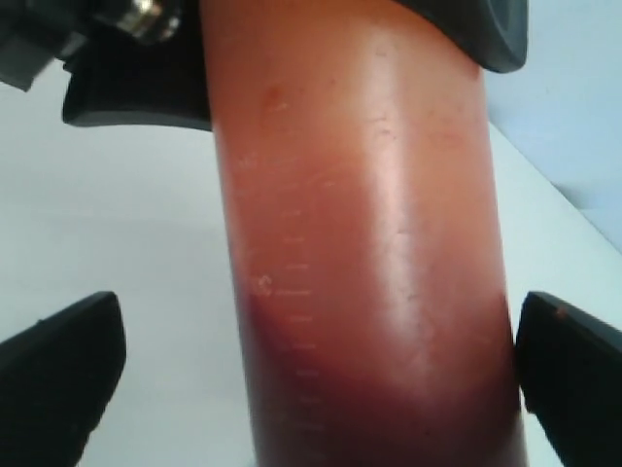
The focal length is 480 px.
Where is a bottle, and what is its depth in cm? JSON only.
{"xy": [348, 107], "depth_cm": 7.9}
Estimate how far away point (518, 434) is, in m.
0.093
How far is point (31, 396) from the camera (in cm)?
7.0
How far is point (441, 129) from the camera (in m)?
0.083
